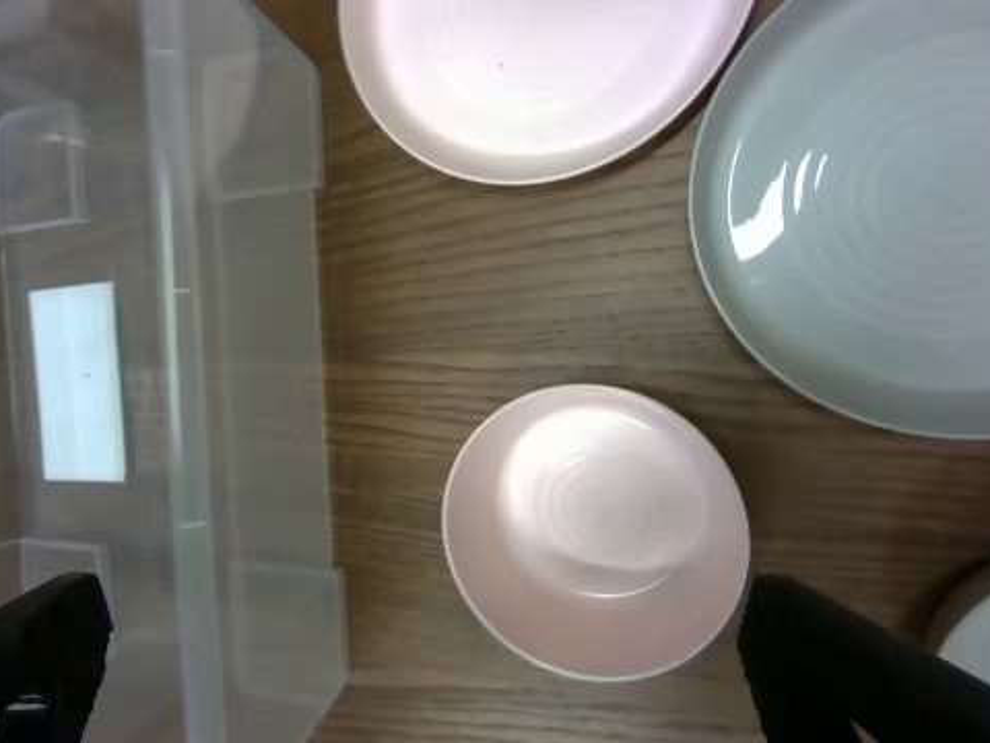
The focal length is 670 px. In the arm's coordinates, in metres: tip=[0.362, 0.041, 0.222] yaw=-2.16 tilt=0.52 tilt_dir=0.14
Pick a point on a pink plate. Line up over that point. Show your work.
Pink plate: pixel (597, 539)
Where the gripper would land: (590, 425)
Gap right in the picture ~ 0.004 m
Gap up in the picture ~ -0.054 m
Picture right, in the arm's axes = (cos(yaw), sin(yaw)) = (cos(-2.16), sin(-2.16)) = (-0.556, -0.831)
Picture up, in the arm's axes = (-sin(yaw), cos(yaw)) = (0.831, -0.556)
Move = gap right * picture right + gap up * picture up = 0.004 * (-0.556, -0.831) + (-0.054) * (0.831, -0.556) = (-0.047, 0.027) m
Goal = tip + move = (0.362, 0.041) + (-0.047, 0.027) = (0.315, 0.068) m
Length of the move = sqrt((-0.047)**2 + 0.027**2) = 0.054 m
Lined up already (within 0.02 m)? 0.054 >= 0.02, so no
